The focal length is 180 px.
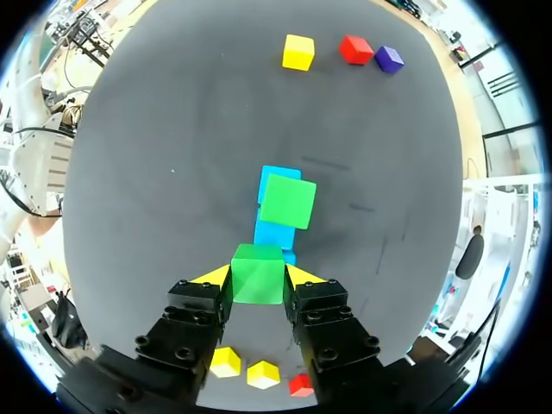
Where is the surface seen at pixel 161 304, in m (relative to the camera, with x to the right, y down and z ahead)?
(-0.120, 0.122, 0.165)

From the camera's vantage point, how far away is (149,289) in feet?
0.538

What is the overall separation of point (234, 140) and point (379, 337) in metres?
0.337

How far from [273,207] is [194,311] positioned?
71 millimetres

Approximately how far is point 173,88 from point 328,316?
23.9 cm

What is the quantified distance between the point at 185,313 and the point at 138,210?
148 mm

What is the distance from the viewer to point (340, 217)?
16.9 cm

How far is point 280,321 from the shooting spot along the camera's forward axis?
17.0 centimetres

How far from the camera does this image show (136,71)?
0.156m

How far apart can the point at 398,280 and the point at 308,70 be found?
11.19 inches

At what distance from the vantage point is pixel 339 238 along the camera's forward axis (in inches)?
6.67

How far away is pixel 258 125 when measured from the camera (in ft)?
0.538

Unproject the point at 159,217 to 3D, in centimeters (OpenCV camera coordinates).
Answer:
(-10.5, 1.7, 16.3)

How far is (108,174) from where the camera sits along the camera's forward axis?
15.9 centimetres

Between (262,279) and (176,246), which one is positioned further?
(176,246)

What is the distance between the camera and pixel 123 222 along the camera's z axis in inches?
6.35

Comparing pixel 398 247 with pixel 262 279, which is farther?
pixel 398 247

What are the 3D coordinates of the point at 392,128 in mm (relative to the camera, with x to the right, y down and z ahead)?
(155, -88, 169)

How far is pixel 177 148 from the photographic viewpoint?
16.2 cm

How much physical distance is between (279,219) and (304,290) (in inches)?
1.83
